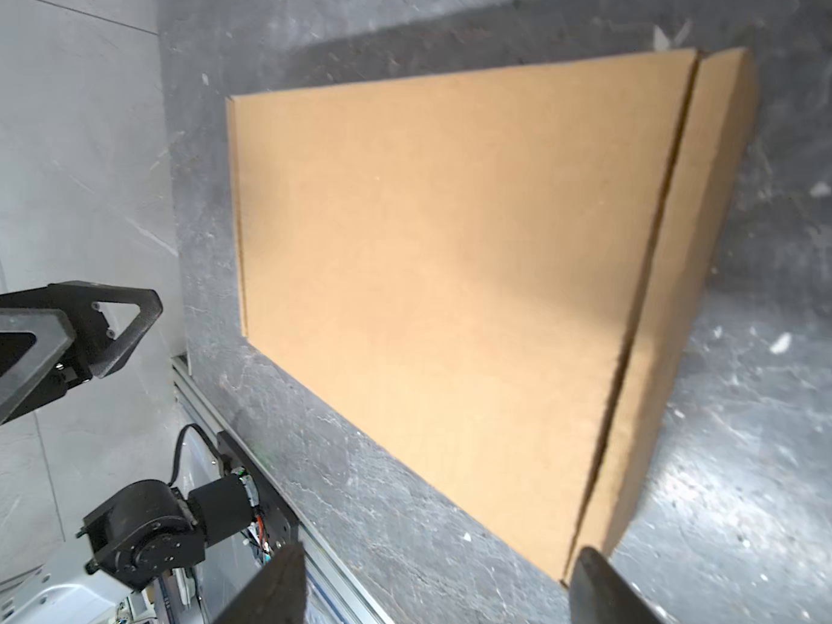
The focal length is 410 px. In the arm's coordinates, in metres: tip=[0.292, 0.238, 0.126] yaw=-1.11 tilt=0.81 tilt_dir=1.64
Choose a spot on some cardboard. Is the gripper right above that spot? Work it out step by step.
Cardboard: pixel (477, 221)
Going straight down, the gripper lands at: (563, 461)
Error right in the image ≈ -0.036 m
Error up in the image ≈ 0.077 m
Image right, in the arm's axes = (cos(yaw), sin(yaw)) = (cos(-1.11), sin(-1.11)) = (0.445, -0.896)
Image up, in the arm's axes = (-sin(yaw), cos(yaw)) = (0.896, 0.445)
Move = error right × image right + error up × image up = -0.036 × (0.445, -0.896) + 0.077 × (0.896, 0.445) = (0.053, 0.067) m
New position = tip + move = (0.292, 0.238) + (0.053, 0.067) = (0.345, 0.305) m
Distance to move = √(0.053² + 0.067²) = 0.085 m
Lined up (within 0.02 m)? 0.085 ≥ 0.02, so no
